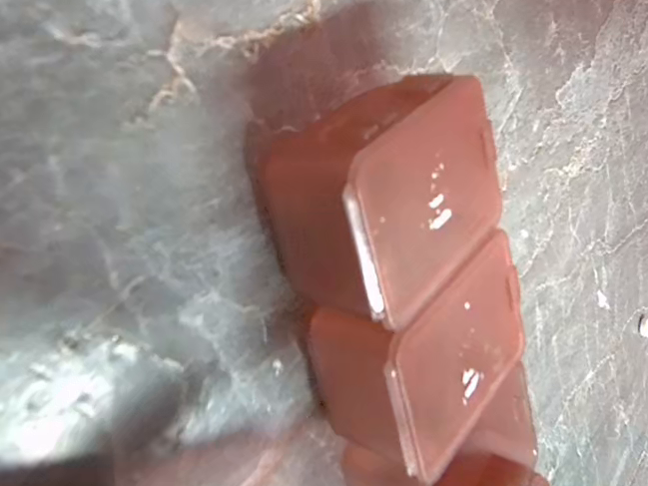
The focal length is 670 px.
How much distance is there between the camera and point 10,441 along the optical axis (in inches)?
3.53

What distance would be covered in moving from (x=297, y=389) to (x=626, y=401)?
17.5 cm

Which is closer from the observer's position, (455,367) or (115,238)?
(115,238)

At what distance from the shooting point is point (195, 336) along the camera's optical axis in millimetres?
108

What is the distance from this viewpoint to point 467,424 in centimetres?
12.6

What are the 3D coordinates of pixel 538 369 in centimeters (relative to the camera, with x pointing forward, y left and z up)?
(20.0, -6.2, -3.3)

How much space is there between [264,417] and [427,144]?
52mm

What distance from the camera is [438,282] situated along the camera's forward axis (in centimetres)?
11.4

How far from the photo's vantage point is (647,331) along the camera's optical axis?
0.874 ft

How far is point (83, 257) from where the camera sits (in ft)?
0.304

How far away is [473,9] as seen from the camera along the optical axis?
0.155m

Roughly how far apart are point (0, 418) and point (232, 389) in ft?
0.123

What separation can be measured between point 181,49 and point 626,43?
182 mm

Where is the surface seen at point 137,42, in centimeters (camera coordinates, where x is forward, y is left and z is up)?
(9.4, 2.7, 2.7)

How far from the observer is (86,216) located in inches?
3.62

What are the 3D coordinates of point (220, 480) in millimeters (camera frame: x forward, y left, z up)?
(116, 17, -36)

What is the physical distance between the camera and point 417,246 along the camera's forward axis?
0.109 metres

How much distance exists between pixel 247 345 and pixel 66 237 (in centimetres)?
3.7

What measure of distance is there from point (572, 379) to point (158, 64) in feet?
0.564
